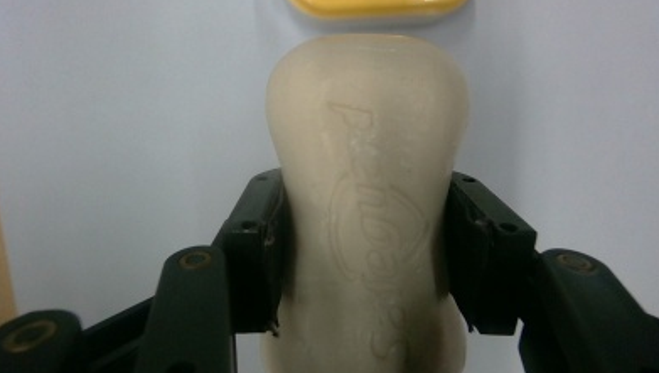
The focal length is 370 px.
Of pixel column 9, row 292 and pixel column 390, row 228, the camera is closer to pixel column 390, row 228.
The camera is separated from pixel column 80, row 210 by 0.197 meters.
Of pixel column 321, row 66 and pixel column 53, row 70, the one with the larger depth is pixel column 53, row 70.
